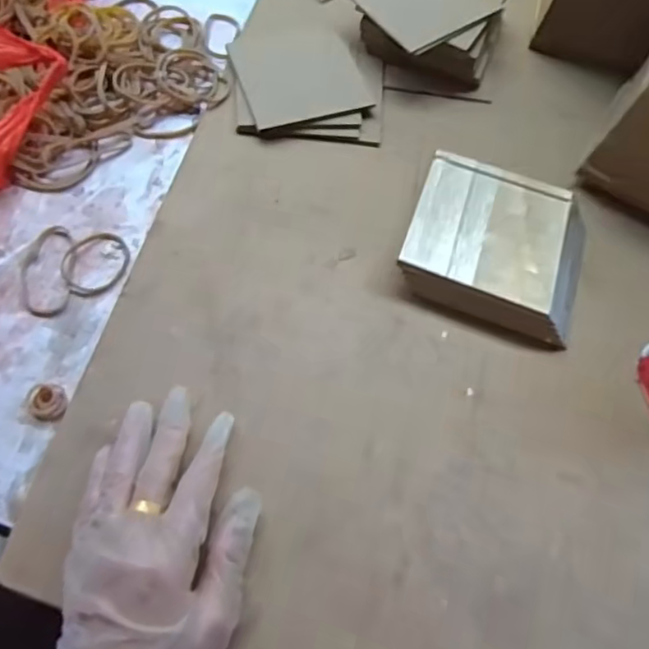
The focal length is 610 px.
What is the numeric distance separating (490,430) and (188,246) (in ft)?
0.790

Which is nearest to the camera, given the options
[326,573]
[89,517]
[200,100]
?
[89,517]

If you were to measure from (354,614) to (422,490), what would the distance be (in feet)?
0.267

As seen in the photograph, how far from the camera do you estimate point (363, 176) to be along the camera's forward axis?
0.505 meters

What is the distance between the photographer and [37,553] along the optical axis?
361 millimetres

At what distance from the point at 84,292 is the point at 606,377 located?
36.9cm

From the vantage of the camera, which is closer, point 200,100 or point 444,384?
point 444,384

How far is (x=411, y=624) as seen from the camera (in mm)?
388

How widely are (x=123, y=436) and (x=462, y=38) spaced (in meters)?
0.420

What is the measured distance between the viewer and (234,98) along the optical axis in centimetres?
50.8

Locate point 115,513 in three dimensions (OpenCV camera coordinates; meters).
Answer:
(-0.120, 0.103, 0.353)

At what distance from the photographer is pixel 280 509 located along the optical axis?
39.9 centimetres

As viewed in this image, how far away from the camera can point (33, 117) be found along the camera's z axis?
0.446 metres

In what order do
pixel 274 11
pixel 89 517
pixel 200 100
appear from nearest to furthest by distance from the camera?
1. pixel 89 517
2. pixel 200 100
3. pixel 274 11

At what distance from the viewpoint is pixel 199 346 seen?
425 mm

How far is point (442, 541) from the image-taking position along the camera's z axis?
1.333 ft

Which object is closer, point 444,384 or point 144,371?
point 144,371

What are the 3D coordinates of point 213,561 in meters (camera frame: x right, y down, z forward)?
(-0.066, 0.128, 0.363)

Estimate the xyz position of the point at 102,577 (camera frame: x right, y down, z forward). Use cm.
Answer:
(-11.8, 12.8, 33.0)

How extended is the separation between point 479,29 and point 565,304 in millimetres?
246

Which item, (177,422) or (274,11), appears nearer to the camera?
(177,422)

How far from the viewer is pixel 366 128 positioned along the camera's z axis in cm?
51.9

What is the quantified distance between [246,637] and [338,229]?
275 millimetres
